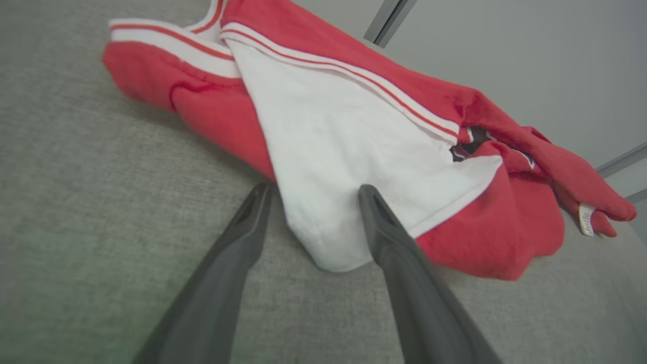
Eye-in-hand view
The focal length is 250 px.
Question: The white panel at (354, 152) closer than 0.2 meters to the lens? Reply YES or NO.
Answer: YES.

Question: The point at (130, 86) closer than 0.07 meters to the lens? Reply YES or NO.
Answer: NO.

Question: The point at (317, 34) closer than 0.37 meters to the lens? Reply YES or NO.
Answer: YES.

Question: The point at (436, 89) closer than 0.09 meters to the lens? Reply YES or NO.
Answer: NO.

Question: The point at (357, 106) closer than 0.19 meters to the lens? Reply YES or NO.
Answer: YES.

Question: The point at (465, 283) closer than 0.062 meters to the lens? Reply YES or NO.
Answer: NO.

